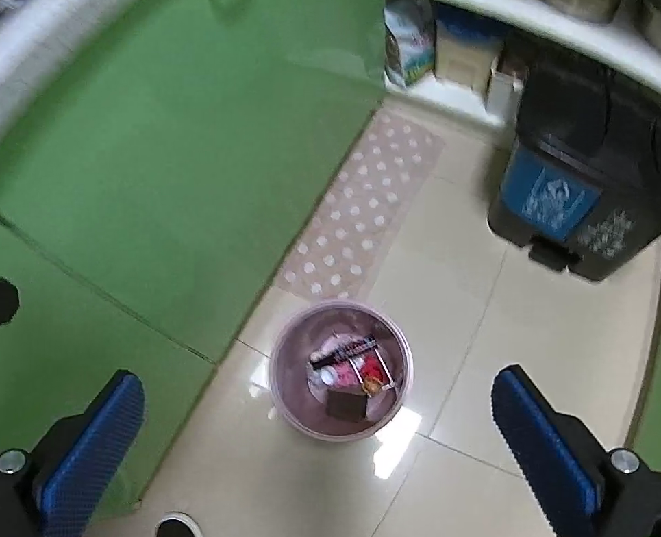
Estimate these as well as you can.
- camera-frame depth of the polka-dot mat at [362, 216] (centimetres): 102.2
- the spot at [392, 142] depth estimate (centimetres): 110.6
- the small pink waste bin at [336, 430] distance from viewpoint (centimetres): 62.1
